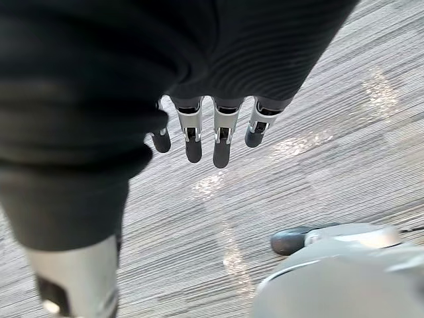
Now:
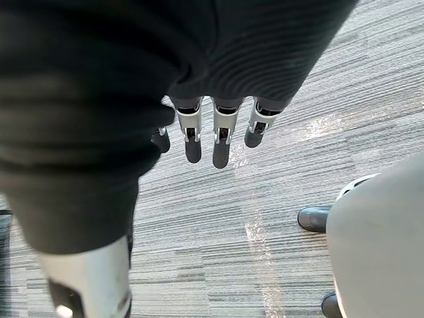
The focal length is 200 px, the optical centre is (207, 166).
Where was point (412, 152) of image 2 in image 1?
[357, 167]
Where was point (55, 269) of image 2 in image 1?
on the gripper
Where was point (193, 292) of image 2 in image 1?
out of view
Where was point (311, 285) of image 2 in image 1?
hidden
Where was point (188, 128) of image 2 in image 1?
on the gripper
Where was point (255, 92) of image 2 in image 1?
on the gripper
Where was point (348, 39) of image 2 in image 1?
hidden
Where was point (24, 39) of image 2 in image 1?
on the gripper
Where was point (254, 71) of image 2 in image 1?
on the gripper
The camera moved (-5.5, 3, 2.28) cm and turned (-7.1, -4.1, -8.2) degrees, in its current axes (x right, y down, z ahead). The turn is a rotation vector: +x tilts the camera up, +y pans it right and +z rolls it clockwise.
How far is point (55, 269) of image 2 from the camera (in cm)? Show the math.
In image 1: it moves with the camera, so can't triangulate
Estimated depth ≈ 5.0 cm
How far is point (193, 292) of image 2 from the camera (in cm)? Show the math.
In image 1: out of view, so can't triangulate
Estimated depth ≈ 62.3 cm
